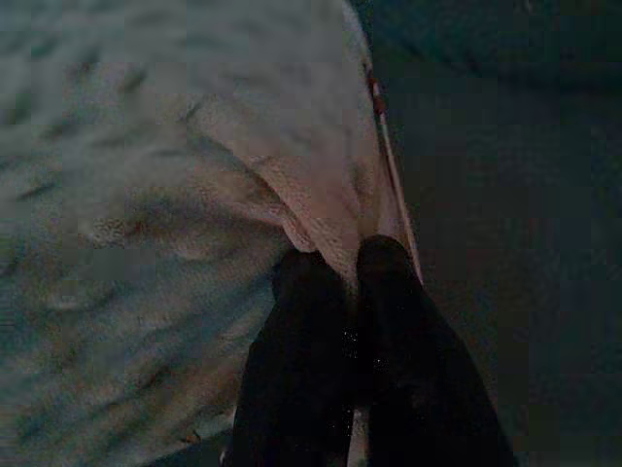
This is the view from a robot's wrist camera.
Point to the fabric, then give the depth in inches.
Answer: (321, 220), 3.1 inches
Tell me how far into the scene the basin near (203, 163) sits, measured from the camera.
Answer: I can't see the basin here.
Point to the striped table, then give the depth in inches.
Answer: There isn't a striped table in this view.
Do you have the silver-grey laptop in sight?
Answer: No
